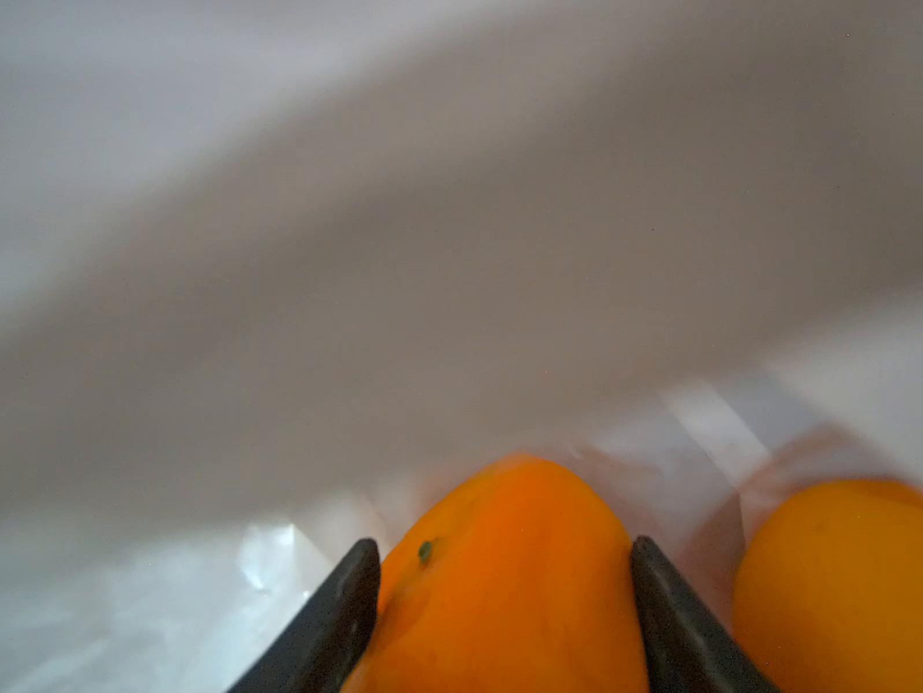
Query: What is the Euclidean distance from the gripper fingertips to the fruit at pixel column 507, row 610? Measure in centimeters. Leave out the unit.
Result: 1.9
